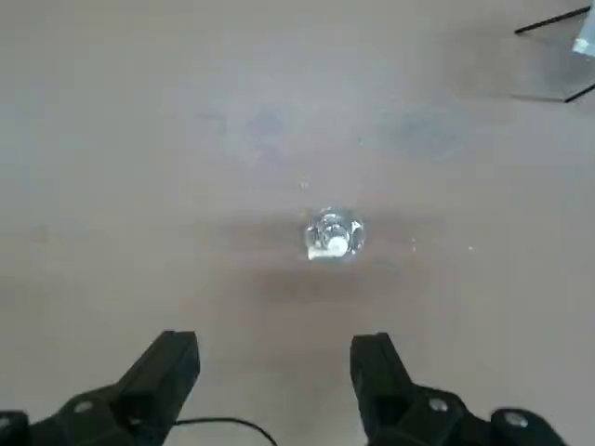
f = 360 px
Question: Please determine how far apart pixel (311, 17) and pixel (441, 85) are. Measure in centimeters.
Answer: Approximately 19.0 centimeters.

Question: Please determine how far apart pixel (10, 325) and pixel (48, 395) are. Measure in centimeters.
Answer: Approximately 12.2 centimeters.

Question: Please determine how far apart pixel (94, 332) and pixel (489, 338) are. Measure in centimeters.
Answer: Approximately 59.0 centimeters.

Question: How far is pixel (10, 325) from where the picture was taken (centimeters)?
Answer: I'd say 53.1 centimeters.

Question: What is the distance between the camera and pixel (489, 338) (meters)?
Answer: Depth: 0.533 meters.

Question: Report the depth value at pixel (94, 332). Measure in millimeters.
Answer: 533 millimeters, roughly.

